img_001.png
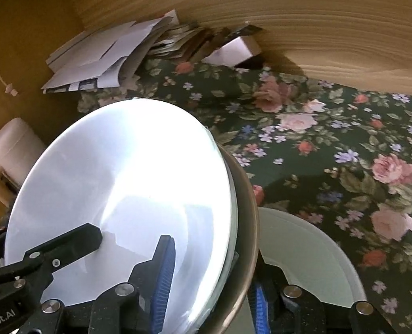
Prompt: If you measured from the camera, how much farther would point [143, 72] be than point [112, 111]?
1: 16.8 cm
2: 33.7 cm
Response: 1

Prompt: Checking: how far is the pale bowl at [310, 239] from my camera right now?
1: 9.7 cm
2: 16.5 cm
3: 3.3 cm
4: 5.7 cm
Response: 2

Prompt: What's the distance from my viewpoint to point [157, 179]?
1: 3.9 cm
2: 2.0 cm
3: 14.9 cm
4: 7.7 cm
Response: 3

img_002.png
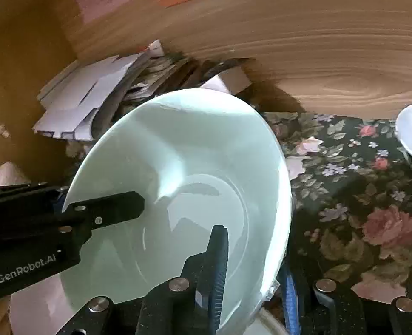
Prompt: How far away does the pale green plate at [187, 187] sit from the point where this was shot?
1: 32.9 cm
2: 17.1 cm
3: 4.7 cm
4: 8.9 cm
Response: 2

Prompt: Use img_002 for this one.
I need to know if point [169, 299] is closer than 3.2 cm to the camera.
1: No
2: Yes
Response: 1

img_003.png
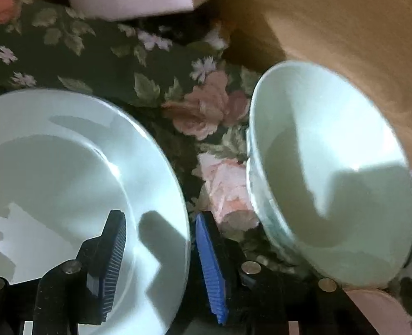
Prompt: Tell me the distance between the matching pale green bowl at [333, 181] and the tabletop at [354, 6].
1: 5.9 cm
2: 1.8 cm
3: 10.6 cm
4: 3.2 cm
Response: 3

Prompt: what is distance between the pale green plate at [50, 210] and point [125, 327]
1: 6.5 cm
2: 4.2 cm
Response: 1

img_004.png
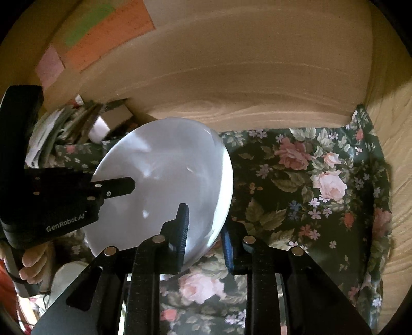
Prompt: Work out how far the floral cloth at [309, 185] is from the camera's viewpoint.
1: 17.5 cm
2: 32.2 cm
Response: 1

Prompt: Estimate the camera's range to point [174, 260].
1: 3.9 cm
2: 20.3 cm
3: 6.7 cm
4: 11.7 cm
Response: 3

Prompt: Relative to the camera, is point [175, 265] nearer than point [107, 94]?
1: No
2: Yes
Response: 2

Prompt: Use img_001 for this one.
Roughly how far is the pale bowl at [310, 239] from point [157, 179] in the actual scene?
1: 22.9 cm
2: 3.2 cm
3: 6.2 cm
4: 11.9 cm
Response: 4

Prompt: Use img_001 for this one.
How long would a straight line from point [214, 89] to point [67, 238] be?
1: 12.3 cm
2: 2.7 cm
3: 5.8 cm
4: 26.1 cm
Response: 4

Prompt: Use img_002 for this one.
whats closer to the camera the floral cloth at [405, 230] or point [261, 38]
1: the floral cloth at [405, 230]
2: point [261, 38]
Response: 1

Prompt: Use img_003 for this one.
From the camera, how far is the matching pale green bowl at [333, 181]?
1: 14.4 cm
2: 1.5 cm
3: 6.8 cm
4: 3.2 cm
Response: 1

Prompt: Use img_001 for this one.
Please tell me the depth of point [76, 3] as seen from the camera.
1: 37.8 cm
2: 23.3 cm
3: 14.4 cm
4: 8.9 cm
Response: 1

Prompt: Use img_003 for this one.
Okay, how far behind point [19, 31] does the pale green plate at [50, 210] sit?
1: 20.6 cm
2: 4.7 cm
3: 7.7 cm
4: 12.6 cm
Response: 2

